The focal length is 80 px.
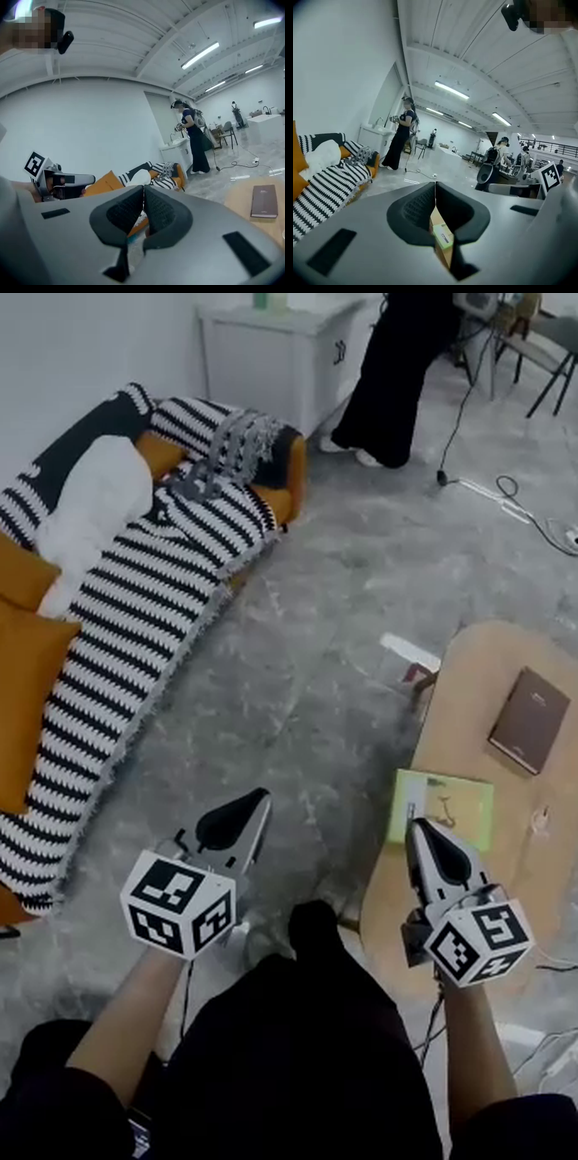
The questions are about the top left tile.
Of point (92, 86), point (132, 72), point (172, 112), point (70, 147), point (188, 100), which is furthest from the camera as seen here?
point (188, 100)

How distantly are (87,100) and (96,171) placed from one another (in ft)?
4.23

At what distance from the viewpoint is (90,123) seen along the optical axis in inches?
50.94

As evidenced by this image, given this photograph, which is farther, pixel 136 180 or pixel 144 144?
pixel 144 144

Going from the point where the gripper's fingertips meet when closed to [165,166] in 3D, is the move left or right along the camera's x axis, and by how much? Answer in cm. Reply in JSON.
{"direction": "right", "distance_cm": 39.0}

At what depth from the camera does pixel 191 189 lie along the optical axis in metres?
1.25

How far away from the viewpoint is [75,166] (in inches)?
40.63

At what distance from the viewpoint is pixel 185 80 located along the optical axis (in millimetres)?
2592

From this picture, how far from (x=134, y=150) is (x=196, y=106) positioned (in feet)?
17.09

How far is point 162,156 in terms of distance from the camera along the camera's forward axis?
2.01 m

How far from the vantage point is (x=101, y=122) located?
1403 millimetres

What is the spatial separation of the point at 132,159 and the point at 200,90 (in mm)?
5002

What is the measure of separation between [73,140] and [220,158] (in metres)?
3.21

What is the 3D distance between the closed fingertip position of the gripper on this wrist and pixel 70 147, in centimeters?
143.2

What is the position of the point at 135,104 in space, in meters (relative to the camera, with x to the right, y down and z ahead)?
(-0.171, -0.920, 1.947)

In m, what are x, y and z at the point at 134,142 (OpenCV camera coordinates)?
(-0.153, -0.006, 1.699)

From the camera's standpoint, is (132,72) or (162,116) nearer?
(132,72)

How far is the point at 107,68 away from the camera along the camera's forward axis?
1459 millimetres

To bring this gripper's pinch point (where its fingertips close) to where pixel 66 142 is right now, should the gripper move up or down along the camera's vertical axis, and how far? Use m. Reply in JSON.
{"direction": "up", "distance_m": 0.060}

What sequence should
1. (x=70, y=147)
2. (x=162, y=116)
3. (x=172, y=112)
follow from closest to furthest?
(x=70, y=147)
(x=162, y=116)
(x=172, y=112)

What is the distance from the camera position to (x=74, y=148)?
1.07 metres

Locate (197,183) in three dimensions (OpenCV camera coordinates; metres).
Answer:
(1.047, 0.772, 1.339)

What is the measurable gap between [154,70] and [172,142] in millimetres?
2152

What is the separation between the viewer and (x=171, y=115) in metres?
3.08

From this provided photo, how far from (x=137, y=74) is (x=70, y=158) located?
2.36m

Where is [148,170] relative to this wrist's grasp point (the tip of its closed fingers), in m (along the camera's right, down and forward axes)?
(0.119, 0.483, 1.475)
